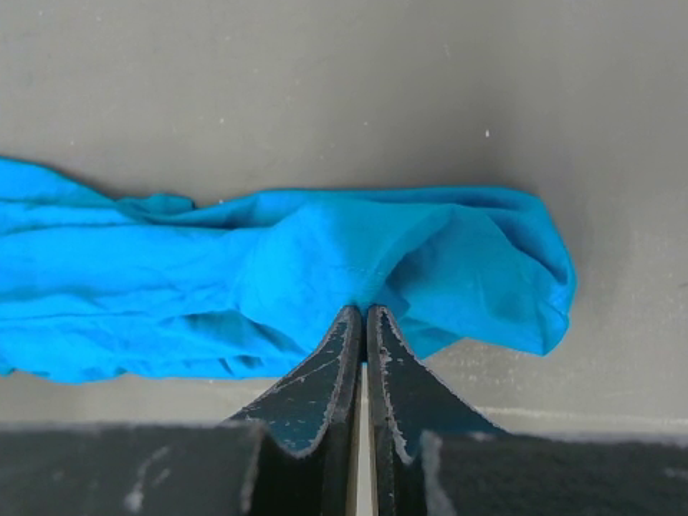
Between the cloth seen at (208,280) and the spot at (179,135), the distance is 10.3cm.
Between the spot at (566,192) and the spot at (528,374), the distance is 9.5cm.
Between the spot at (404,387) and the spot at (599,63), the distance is 22.8cm.
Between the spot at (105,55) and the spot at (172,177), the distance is 9.9cm.
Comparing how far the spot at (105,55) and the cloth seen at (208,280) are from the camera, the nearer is the cloth seen at (208,280).
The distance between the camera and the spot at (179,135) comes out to 36.2cm.
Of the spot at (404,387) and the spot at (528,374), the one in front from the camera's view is the spot at (404,387).
